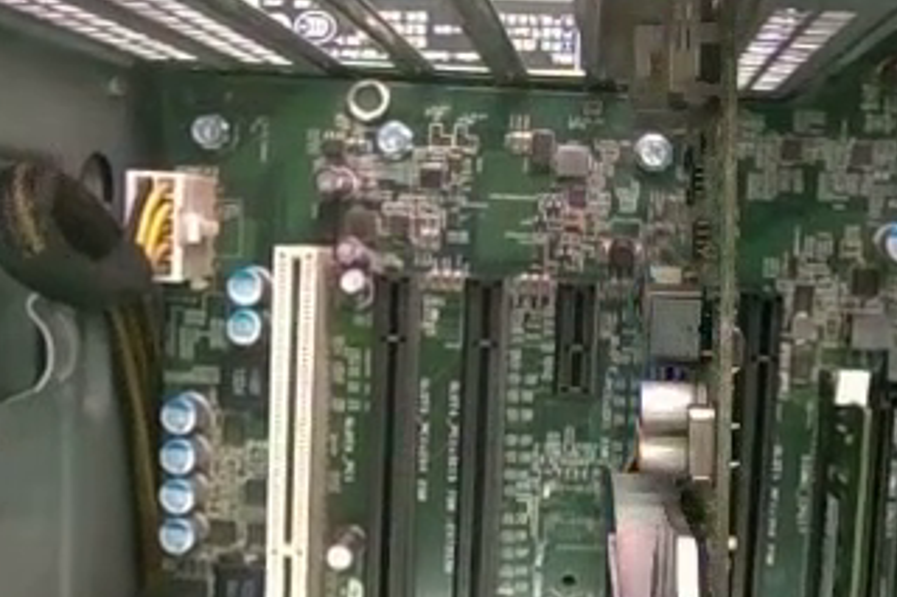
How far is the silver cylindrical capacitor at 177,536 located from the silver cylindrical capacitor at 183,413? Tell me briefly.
Straight line: 2.8 cm.
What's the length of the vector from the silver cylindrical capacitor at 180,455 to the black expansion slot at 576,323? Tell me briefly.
Approximately 9.3 cm.
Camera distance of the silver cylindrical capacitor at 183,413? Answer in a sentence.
It's about 24.6 cm away.
